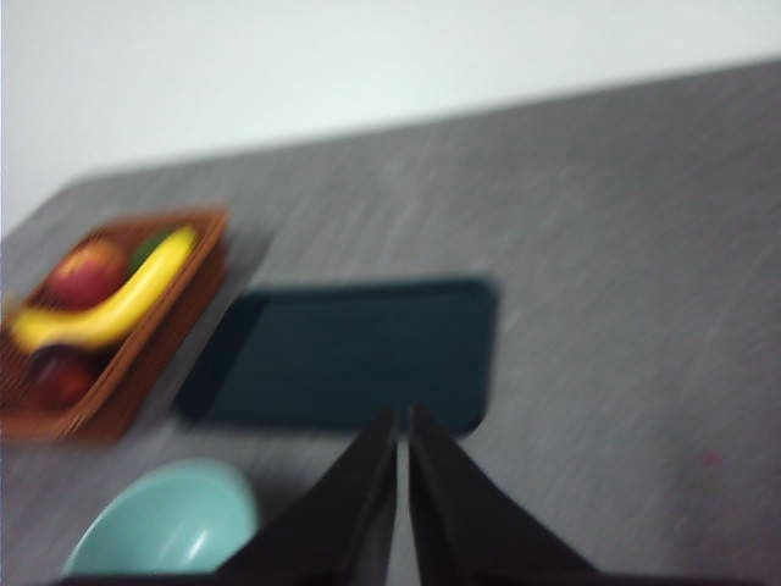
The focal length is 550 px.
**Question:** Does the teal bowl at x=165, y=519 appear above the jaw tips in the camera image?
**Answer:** No.

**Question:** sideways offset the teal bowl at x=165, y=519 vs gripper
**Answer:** Close to 15.1 cm left.

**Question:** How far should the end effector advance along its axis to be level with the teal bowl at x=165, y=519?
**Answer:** Around 17.3 cm to go.

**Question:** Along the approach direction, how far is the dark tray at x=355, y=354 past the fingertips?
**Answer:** Roughly 30.2 cm ahead of the tips.

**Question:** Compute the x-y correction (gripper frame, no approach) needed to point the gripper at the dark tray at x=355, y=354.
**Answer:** The gripper should go 3.7 cm left and 14.2 cm down.

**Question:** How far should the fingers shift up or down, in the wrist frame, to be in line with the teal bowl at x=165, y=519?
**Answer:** Looks like 19.2 cm down.

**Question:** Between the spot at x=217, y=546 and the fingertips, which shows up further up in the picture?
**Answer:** In the picture, the fingertips appear further up.

